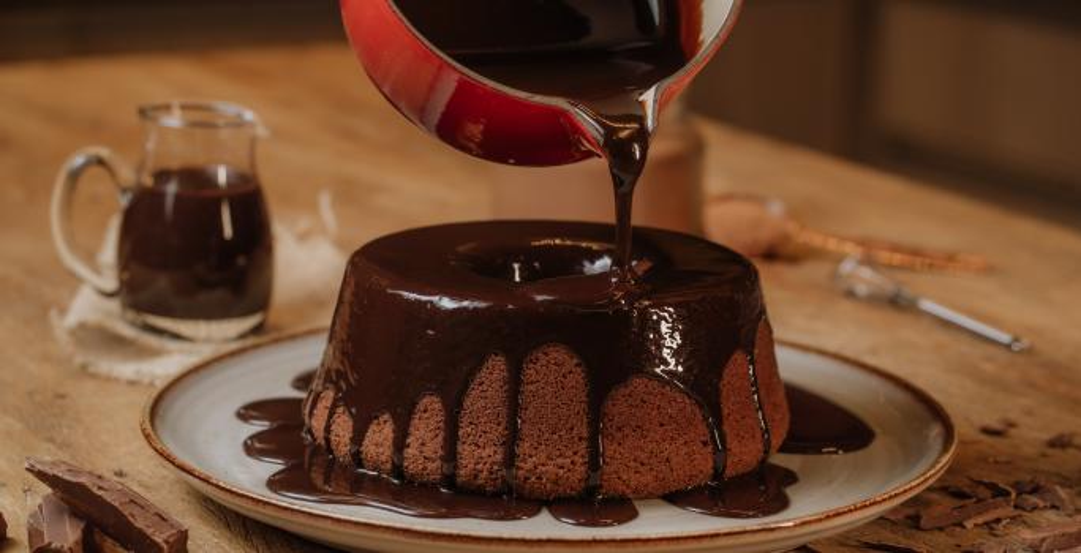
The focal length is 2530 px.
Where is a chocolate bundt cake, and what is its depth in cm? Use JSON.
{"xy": [547, 364], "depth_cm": 107.3}
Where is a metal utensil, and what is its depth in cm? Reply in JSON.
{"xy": [784, 234], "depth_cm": 152.9}
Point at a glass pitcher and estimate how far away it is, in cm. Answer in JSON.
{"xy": [184, 225], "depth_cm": 130.2}
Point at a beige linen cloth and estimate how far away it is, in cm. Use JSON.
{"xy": [171, 356], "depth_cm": 130.6}
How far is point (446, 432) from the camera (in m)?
1.079
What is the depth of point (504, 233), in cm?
115.9
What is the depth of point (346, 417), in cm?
110.7
